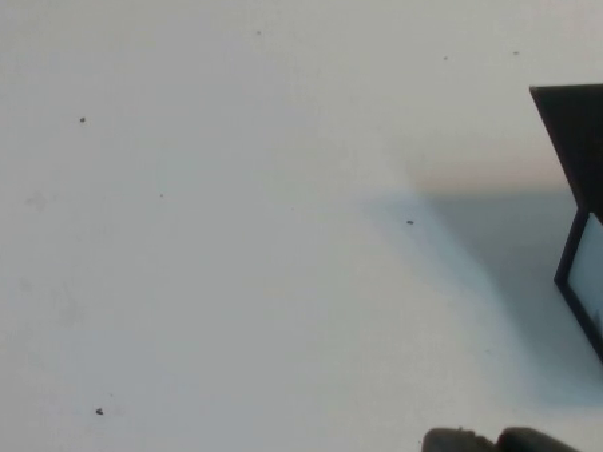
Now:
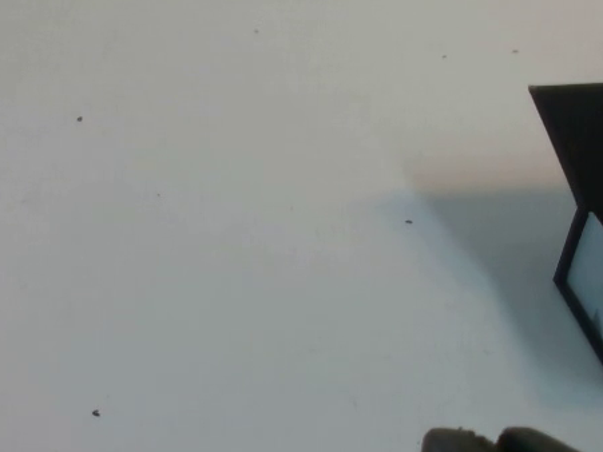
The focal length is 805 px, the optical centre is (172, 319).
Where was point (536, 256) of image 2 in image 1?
[537, 256]
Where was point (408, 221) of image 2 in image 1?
[409, 221]
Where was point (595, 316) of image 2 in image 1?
[596, 317]
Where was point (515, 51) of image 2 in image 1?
[516, 52]
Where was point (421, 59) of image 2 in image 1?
[422, 59]
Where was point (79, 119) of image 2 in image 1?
[81, 120]
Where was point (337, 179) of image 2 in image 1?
[338, 180]
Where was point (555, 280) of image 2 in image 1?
[556, 280]
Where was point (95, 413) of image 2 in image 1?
[98, 412]
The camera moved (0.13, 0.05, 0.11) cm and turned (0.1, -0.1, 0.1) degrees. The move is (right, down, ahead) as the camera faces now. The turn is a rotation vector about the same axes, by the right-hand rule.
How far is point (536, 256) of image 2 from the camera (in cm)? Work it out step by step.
Same point in image 1: (537, 256)
Lens distortion: small
Corrected for the turn = (537, 256) rotated by (-0.1, 0.1, -0.1) degrees = (539, 257)
Parallax in x = 539 − 536 = 3 px, too small to triangulate
Depth by eye ≈ 35.6 cm
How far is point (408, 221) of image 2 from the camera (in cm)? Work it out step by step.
Same point in image 1: (409, 221)
Lens distortion: small
Corrected for the turn = (409, 221) rotated by (-0.1, 0.1, -0.1) degrees = (410, 222)
Parallax in x = 410 − 408 = 2 px, too small to triangulate
Depth by eye ≈ 38.2 cm
